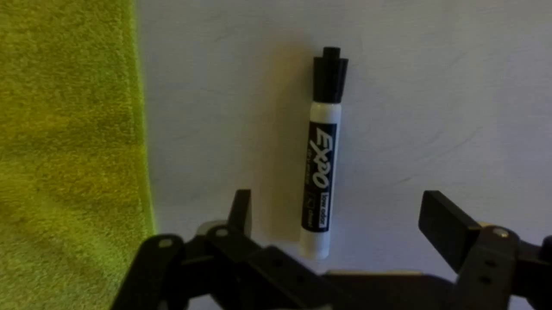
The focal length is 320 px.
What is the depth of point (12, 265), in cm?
19.0
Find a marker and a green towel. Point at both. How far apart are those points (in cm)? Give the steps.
Marker: pixel (330, 65), depth: about 16.6 cm
Green towel: pixel (75, 212), depth: about 18.5 cm
Gap in the image plane: about 16.7 cm
Depth gap = 18.5 - 16.6 = 1.9 cm
Distance = sqrt(gap in the image plane^2 + depth gap^2) = sqrt(16.7^2 + 1.9^2) = 16.8 cm
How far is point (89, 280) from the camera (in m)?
0.200
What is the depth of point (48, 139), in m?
0.172
